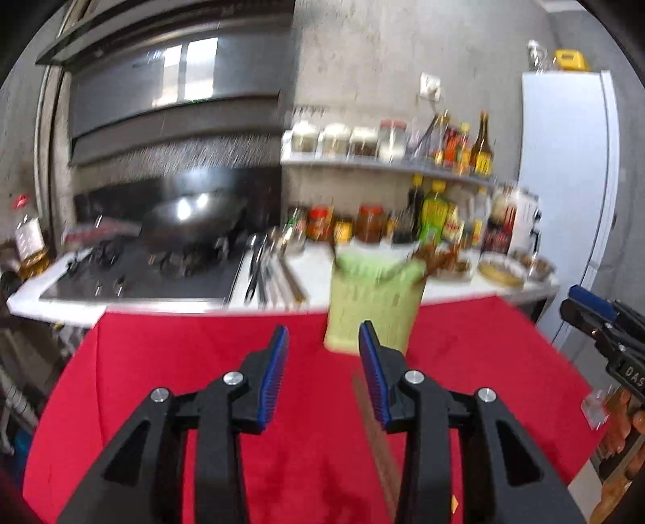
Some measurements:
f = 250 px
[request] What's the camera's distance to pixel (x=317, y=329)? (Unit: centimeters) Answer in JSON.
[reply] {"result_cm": 43.9}
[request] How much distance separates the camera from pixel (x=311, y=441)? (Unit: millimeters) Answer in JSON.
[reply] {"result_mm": 247}
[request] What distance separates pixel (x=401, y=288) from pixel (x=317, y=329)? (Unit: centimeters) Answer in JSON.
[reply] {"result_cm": 17.9}
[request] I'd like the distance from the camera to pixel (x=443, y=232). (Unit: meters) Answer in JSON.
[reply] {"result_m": 0.888}
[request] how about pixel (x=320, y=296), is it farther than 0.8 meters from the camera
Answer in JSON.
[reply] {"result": false}
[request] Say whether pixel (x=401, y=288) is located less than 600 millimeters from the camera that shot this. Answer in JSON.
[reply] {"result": true}
